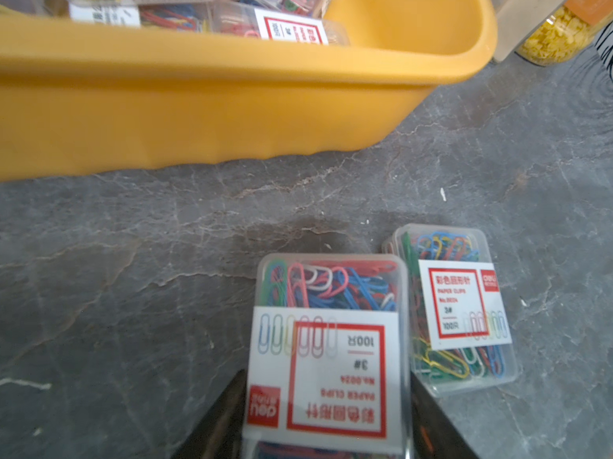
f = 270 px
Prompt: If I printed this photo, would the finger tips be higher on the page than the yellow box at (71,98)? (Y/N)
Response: N

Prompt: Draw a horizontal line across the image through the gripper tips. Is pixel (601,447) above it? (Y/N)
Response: N

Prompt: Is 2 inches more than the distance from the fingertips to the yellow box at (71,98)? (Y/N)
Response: N

